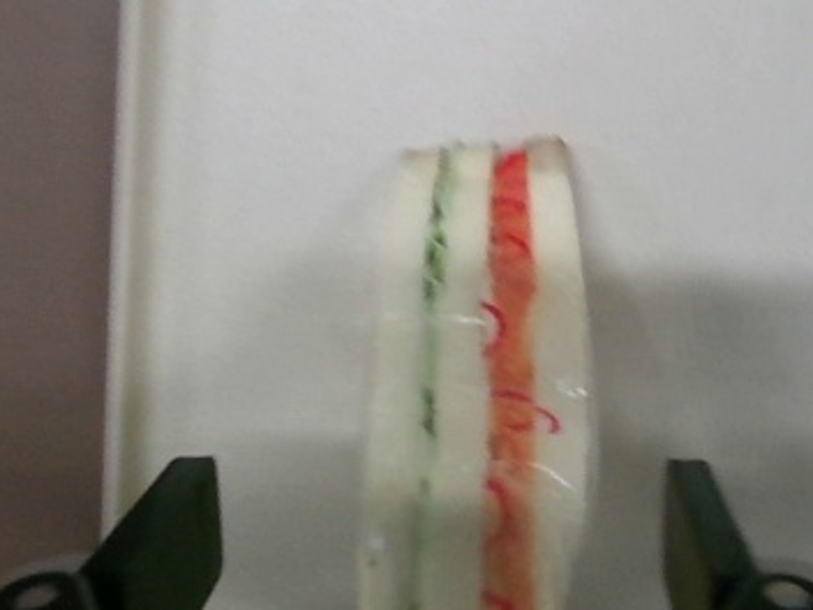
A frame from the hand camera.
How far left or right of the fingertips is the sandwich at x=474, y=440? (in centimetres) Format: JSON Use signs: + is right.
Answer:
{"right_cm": 0.4}
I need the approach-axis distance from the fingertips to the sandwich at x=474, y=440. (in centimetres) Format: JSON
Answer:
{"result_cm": 2.4}
